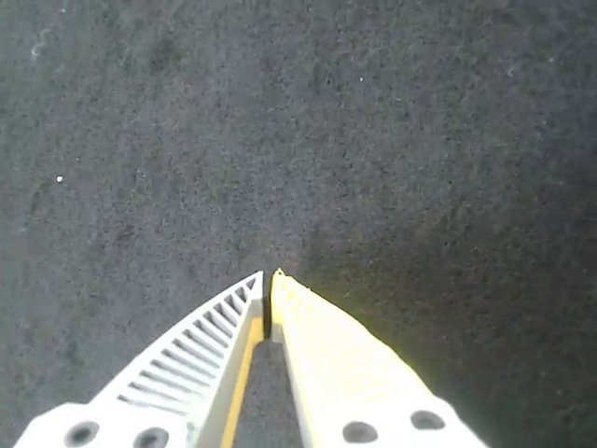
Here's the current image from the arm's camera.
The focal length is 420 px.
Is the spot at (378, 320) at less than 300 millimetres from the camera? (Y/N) Y
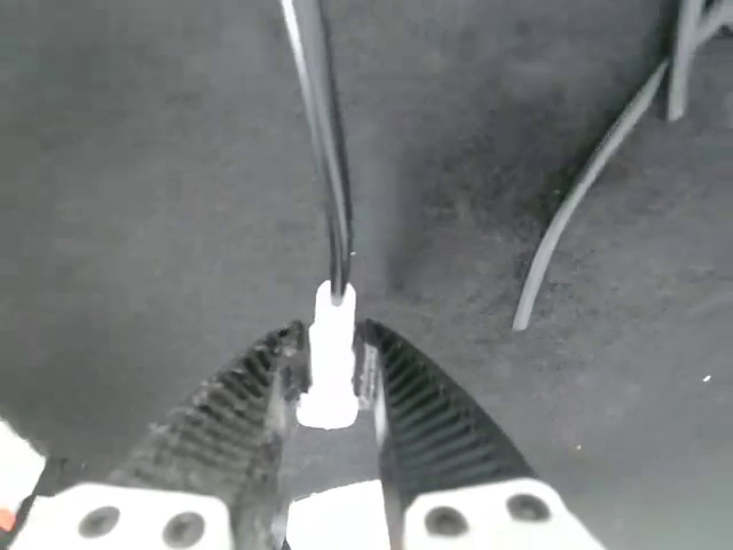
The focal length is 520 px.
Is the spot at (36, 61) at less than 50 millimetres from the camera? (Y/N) N
